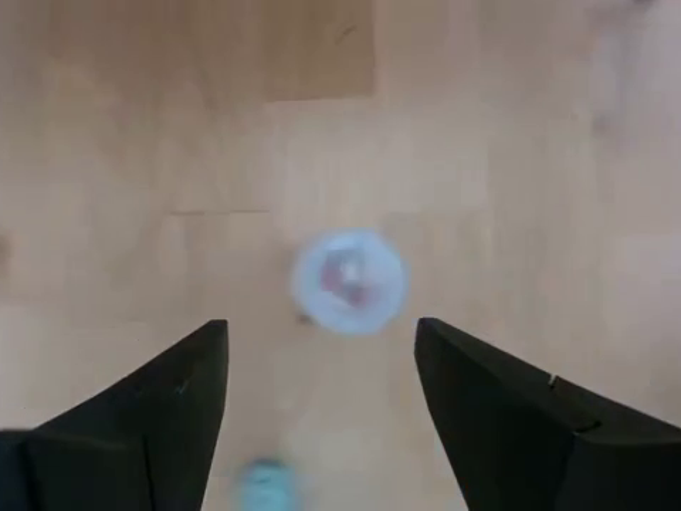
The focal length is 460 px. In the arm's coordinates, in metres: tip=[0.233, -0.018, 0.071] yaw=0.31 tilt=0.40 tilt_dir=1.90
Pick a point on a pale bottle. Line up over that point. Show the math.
Pale bottle: pixel (349, 278)
Where the gripper would land: (303, 311)
Gap right in the image ≈ 0.019 m
Gap up in the image ≈ 0.013 m
Image right, in the arm's axes = (cos(yaw), sin(yaw)) = (cos(0.31), sin(0.31)) = (0.952, 0.305)
Image up, in the arm's axes = (-sin(yaw), cos(yaw)) = (-0.305, 0.952)
Move = gap right × image right + gap up × image up = 0.019 × (0.952, 0.305) + 0.013 × (-0.305, 0.952) = (0.014, 0.018) m
New position = tip + move = (0.233, -0.018) + (0.014, 0.018) = (0.247, 0.000) m
Length of the move = √(0.014² + 0.018²) = 0.023 m
Lined up before the move (within 0.02 m)? 0.023 ≥ 0.02, so no
